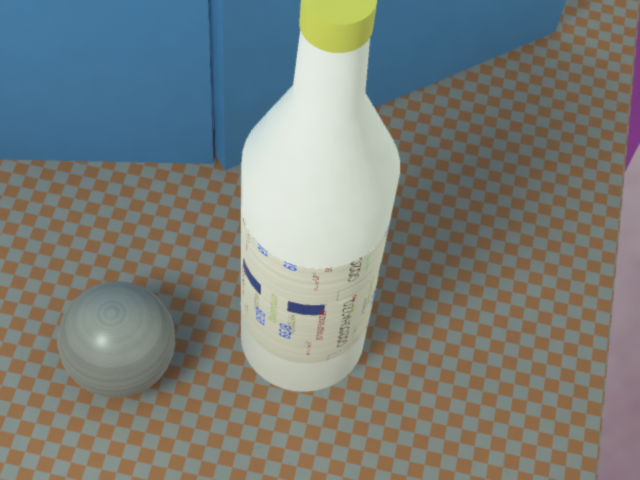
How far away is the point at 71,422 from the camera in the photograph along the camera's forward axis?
67.6 cm

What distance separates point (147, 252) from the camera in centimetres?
73.8

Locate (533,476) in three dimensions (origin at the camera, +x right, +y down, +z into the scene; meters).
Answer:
(0.124, 0.138, 0.677)

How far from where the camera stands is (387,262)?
74.5 centimetres

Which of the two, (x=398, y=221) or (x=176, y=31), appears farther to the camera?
(x=398, y=221)

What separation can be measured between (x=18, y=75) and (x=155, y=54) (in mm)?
86

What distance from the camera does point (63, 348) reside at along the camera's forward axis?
2.128 feet

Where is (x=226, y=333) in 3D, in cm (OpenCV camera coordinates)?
(-5.7, 5.7, 71.2)

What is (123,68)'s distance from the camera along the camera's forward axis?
0.689 meters

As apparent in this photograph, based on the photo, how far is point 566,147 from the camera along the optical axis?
2.626 ft

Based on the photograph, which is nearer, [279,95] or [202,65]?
[202,65]

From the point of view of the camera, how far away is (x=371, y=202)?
53.7cm

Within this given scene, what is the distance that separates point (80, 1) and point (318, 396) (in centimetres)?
26.6

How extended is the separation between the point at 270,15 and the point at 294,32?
29 mm

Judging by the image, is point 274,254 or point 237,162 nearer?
point 274,254

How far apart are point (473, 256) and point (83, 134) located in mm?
263

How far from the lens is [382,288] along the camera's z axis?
735 mm
